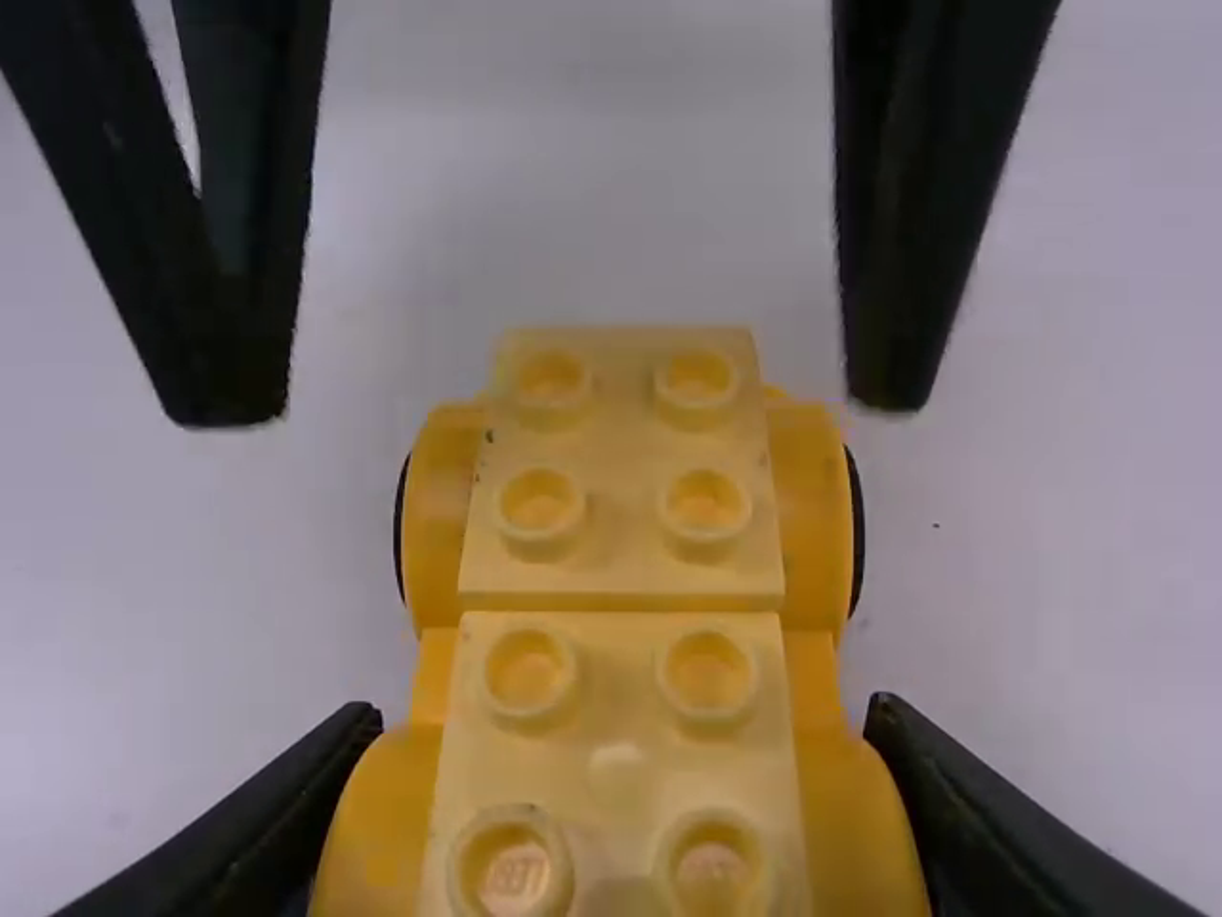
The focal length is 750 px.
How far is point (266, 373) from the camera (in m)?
0.077
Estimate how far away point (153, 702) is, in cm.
11.3
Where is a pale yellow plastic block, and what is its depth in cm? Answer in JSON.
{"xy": [617, 768], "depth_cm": 6.5}
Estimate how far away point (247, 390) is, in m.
0.073
